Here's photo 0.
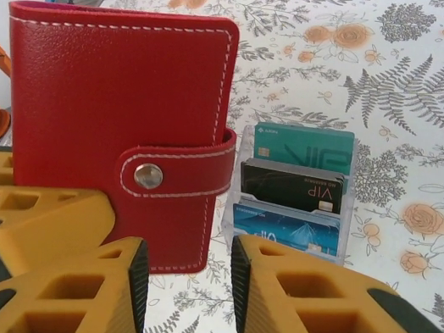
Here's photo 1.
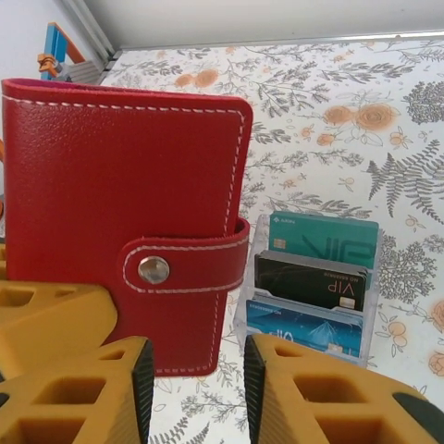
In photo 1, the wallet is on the left.
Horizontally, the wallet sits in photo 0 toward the left.
